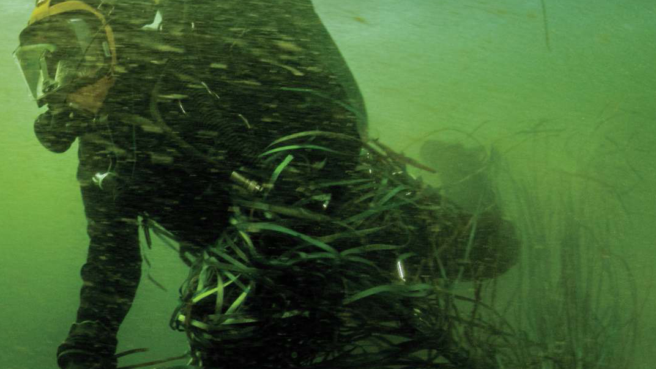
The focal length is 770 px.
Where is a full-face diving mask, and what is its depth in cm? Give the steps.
Location: (64, 50)
Endpoints: (29, 88), (99, 11)
Size in the image = sqrt((99 - 29)^2 + (88 - 11)^2) = 104 px
Physical size: about 20.4 cm
Depth = focal length * physical size / size in the image = 770 * 20.4 / 104 = 151.0 cm
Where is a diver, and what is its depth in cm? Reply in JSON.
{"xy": [204, 161], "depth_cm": 150.8}
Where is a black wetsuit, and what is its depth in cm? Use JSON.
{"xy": [193, 130], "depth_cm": 150.4}
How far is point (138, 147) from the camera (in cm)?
153.5
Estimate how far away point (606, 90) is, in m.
2.179
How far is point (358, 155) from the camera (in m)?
1.536
